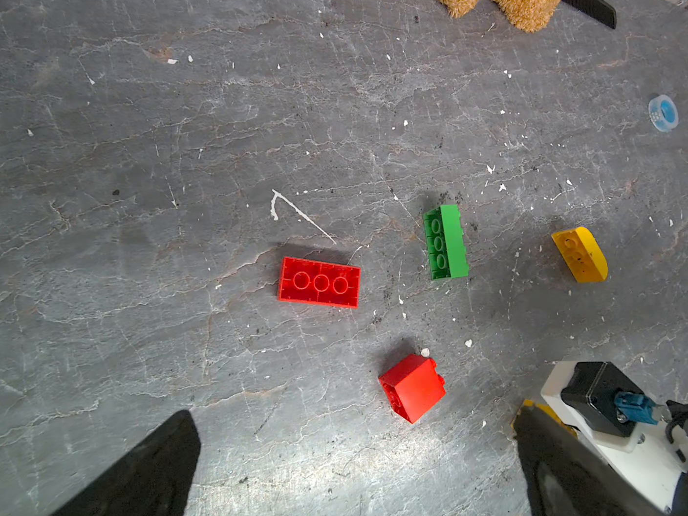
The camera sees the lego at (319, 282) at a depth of 269 mm.
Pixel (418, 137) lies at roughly 335 mm from the camera.
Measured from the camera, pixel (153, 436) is 85 mm away.
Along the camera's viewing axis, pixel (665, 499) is 202 mm out.
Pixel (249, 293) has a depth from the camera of 265 mm.
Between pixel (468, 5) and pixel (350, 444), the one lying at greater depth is pixel (468, 5).
